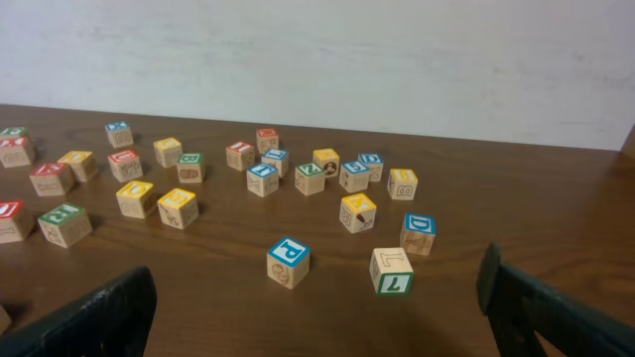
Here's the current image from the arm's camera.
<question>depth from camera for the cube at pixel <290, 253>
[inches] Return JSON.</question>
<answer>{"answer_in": 11.5}</answer>
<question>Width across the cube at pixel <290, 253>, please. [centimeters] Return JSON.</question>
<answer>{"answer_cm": 4.1}</answer>
